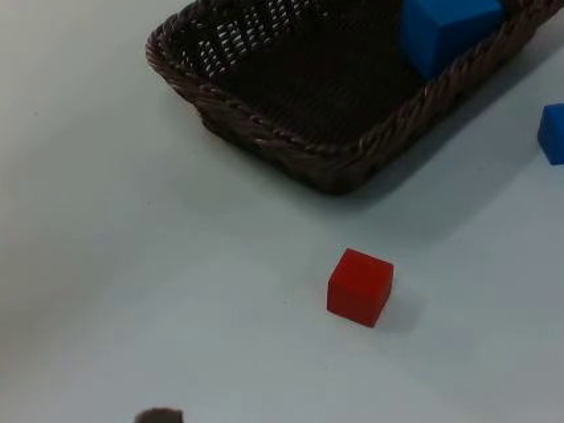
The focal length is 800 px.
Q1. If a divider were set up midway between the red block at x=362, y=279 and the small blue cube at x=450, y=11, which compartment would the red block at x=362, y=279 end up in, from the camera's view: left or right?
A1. left

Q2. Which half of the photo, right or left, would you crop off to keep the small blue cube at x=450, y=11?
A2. left

